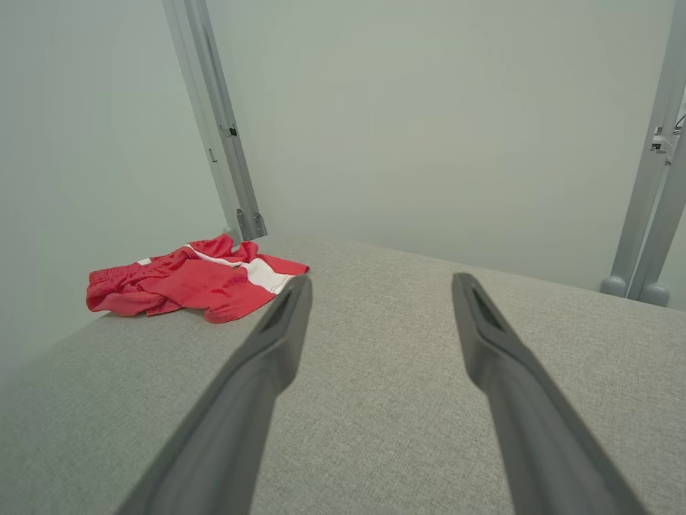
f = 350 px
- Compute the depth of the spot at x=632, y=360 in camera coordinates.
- 28 centimetres.
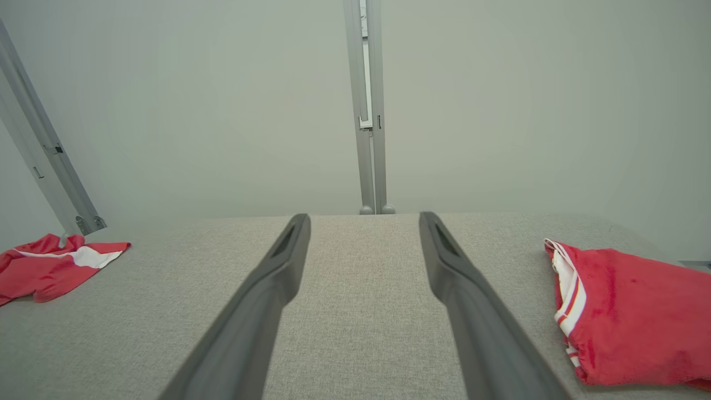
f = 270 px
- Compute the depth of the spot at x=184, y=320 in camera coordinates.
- 31 centimetres.
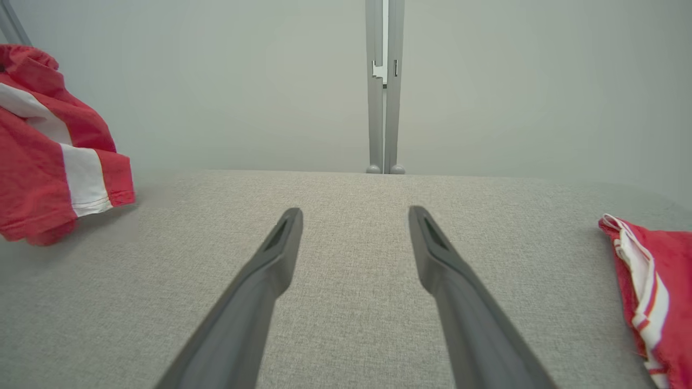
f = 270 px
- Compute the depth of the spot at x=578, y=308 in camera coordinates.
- 21 centimetres.
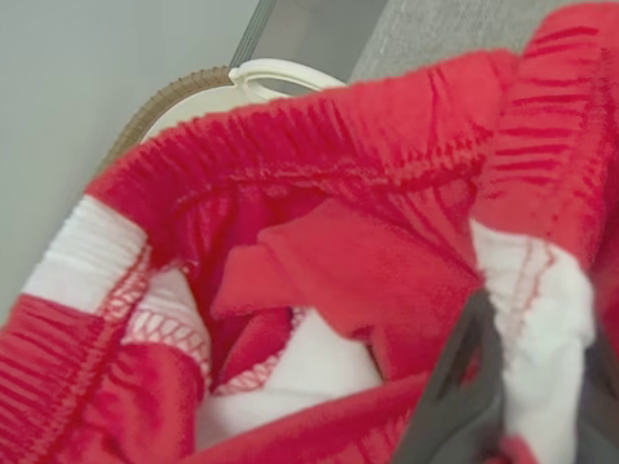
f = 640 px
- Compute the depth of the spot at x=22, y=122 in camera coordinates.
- 45 centimetres.
